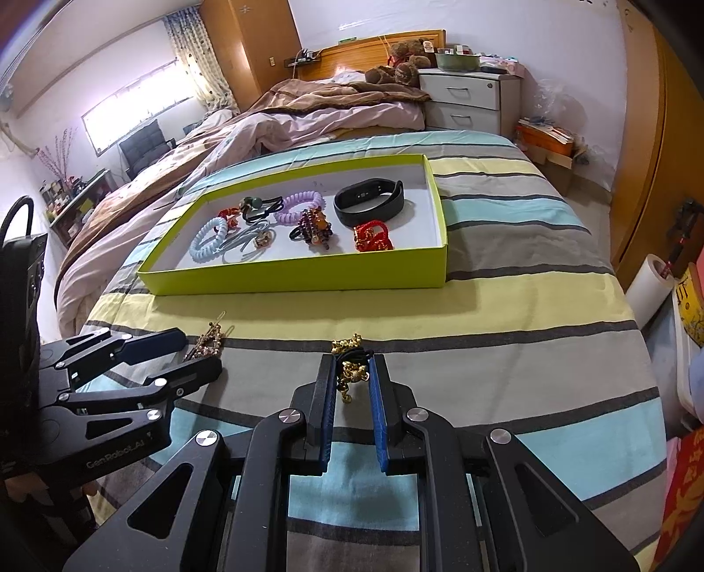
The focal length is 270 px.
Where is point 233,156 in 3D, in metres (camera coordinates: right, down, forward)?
(-0.347, -0.415, 0.678)

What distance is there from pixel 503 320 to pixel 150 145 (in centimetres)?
295.0

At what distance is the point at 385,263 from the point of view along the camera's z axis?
0.158 meters

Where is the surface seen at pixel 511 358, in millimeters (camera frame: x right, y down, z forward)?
(88, 34, 126)

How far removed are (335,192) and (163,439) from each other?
265mm

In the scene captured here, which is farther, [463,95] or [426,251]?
[463,95]

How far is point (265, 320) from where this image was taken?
18.1cm

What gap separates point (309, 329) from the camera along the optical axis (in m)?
0.169

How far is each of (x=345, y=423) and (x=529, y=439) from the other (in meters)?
0.093

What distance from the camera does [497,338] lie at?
5.34 inches

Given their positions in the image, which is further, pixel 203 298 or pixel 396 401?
pixel 203 298

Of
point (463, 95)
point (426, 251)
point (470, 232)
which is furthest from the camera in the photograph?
point (463, 95)

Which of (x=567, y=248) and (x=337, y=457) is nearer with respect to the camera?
(x=337, y=457)

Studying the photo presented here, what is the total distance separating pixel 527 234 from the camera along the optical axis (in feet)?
0.589

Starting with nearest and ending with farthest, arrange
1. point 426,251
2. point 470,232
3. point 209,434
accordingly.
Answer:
point 209,434
point 426,251
point 470,232

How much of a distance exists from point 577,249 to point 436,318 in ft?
0.467

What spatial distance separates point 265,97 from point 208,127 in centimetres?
69.8

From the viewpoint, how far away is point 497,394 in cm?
11.6

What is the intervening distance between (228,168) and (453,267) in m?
0.470

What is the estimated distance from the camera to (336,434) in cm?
12.1

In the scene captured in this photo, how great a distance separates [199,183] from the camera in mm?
451

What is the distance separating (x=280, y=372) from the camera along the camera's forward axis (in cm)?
15.2

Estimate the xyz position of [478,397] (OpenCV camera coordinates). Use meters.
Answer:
(0.064, 0.051, 0.118)
